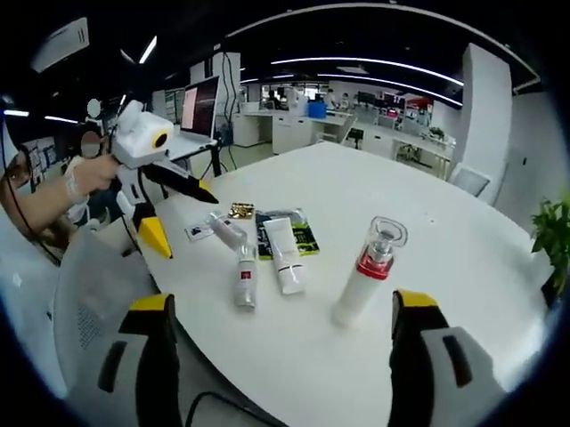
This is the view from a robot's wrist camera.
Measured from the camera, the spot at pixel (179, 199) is 0.522 m away.
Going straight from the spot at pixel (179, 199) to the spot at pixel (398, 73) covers 6.087 m.
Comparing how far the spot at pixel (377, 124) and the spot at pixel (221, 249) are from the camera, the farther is the spot at pixel (377, 124).
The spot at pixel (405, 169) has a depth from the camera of 0.832 m.
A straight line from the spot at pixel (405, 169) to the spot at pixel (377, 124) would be 3.499 m long.
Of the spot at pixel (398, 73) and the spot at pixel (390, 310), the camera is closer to the spot at pixel (390, 310).
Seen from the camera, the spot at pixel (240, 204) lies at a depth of 0.500 m.
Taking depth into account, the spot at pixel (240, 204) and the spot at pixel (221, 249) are 0.172 m apart.
